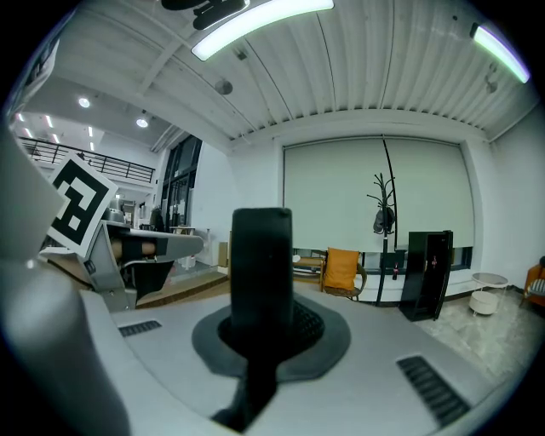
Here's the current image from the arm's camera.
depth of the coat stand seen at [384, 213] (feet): 4.1
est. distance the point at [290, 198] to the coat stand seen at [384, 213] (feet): 4.6
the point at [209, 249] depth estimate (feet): 7.6
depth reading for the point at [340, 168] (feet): 6.2
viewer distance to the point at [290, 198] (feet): 7.1
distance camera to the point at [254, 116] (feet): 6.2
